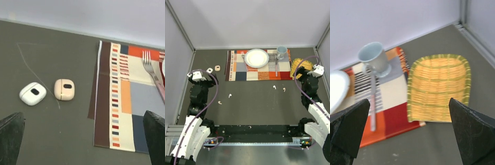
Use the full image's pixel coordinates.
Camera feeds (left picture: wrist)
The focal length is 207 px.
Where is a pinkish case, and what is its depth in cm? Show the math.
Position in the image: (64, 89)
Opposite edges: (54, 89), (74, 89)
Apparent size = 74 − 54 = 20 px
Physical size ≈ 4.5 cm
Distance = focal length × physical size / apparent size = 207 × 4.5 / 20 = 46.6 cm
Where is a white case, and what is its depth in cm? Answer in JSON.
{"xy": [32, 93], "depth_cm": 43.2}
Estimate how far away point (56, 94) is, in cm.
44.8
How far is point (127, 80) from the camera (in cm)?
52.7
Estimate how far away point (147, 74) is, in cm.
54.8
